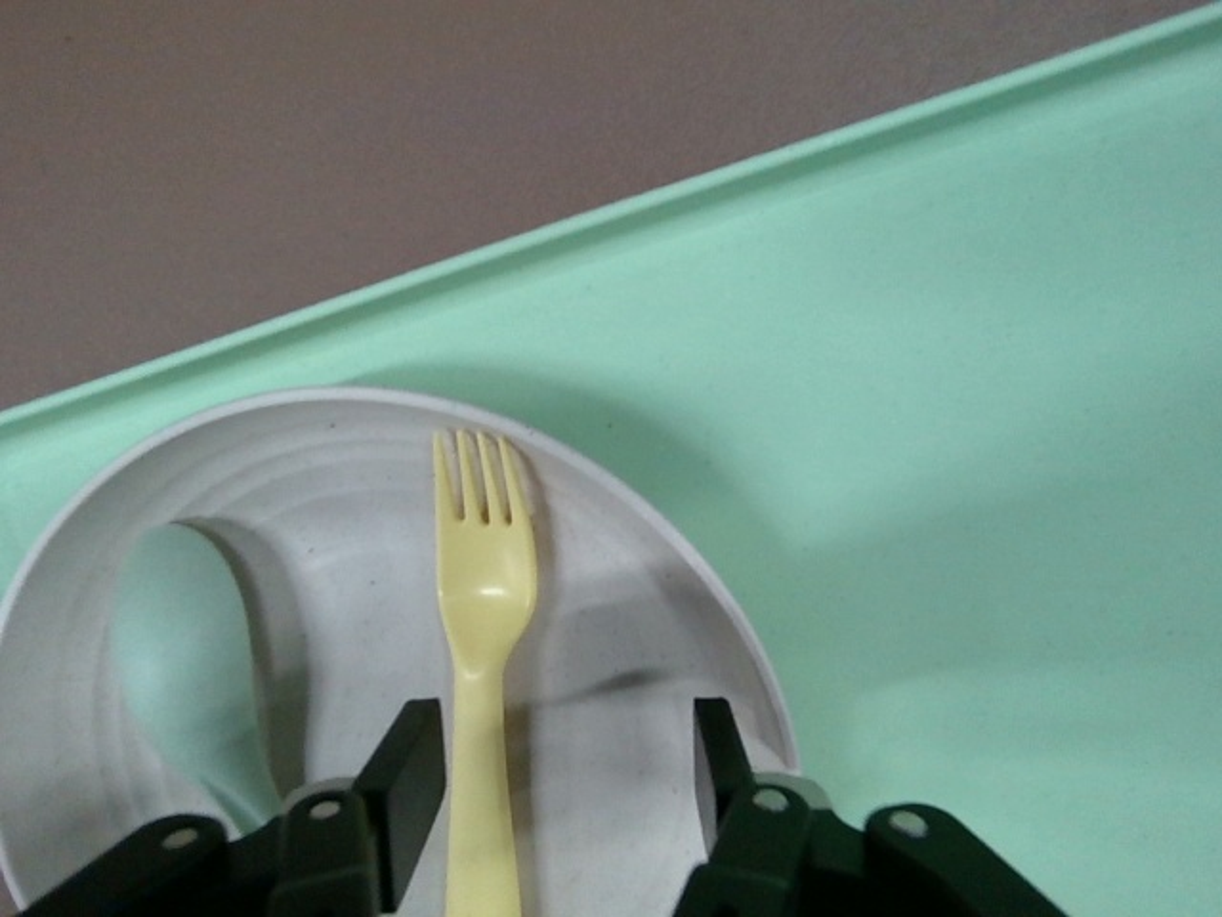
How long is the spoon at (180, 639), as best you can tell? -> Best guess, 2.5 in.
